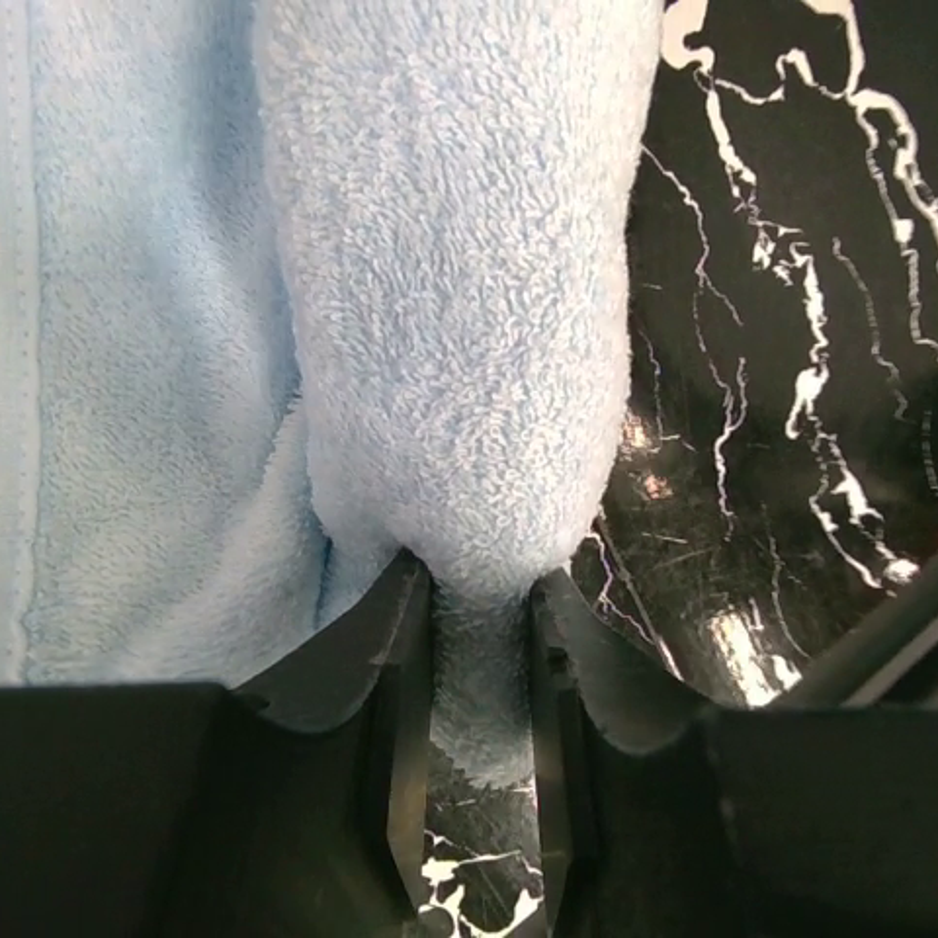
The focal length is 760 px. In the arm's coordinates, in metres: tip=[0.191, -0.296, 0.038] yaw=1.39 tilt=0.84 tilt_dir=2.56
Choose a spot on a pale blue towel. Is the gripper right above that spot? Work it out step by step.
Pale blue towel: pixel (452, 294)
Where the gripper would land: (431, 545)
Offset right in the image ≈ -0.018 m, ignoring height (the point only appears right of the landing spot because of the viewpoint)
Offset up in the image ≈ 0.050 m
Image right, in the arm's axes = (cos(yaw), sin(yaw)) = (cos(1.39), sin(1.39)) = (0.180, 0.984)
Image up, in the arm's axes = (-sin(yaw), cos(yaw)) = (-0.984, 0.180)
Move = offset right × image right + offset up × image up = -0.018 × (0.180, 0.984) + 0.050 × (-0.984, 0.180) = (-0.052, -0.009) m
Target = tip + move = (0.191, -0.296) + (-0.052, -0.009) = (0.139, -0.305) m
Length of the move = √((-0.052)² + (-0.009)²) = 0.053 m
Lined up (within 0.02 m)? 0.053 ≥ 0.02, so no
